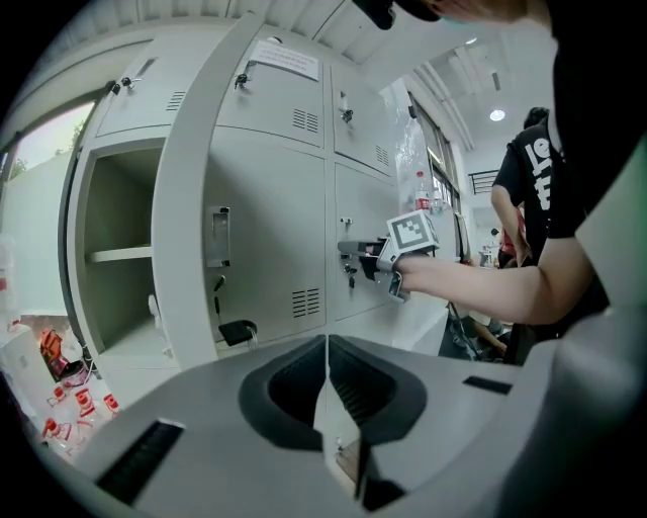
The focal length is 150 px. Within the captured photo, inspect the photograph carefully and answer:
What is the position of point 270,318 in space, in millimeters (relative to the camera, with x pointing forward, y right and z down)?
(298, -112, 122)

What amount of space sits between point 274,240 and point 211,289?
0.150 meters

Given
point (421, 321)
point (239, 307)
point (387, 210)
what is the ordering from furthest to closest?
point (421, 321)
point (387, 210)
point (239, 307)

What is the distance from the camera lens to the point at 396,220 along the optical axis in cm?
25.0

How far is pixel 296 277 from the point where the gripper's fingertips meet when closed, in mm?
226

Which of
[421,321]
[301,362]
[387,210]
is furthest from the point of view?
[421,321]

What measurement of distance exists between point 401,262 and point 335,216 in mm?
195

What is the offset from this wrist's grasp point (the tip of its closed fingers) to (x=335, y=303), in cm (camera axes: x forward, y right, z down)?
(27.4, 2.0, 5.8)

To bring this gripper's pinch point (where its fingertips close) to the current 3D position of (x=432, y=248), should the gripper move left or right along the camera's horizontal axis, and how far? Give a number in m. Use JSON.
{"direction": "right", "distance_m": 0.178}

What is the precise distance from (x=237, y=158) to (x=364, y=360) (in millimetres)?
356

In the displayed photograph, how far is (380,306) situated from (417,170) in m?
0.680

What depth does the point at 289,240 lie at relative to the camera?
0.311 metres

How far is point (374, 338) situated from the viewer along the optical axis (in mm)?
483

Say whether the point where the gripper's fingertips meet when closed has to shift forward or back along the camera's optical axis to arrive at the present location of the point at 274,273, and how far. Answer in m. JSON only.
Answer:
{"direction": "forward", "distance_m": 0.189}

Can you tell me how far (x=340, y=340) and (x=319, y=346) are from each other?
0.015 m

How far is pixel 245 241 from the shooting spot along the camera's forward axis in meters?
0.264

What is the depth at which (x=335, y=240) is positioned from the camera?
0.373 m

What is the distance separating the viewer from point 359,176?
40.6 cm

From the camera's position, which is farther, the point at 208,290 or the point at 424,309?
the point at 424,309

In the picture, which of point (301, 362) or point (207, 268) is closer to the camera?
point (301, 362)

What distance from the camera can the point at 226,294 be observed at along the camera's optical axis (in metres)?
0.250

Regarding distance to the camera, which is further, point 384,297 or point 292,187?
point 384,297

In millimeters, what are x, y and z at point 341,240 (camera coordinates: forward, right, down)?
(382, 43, -50)

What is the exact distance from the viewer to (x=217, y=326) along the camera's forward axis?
241 mm

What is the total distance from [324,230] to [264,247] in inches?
5.59

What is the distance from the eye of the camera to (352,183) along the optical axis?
39.3 cm

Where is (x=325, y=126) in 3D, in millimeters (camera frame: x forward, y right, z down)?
(337, 2, -360)
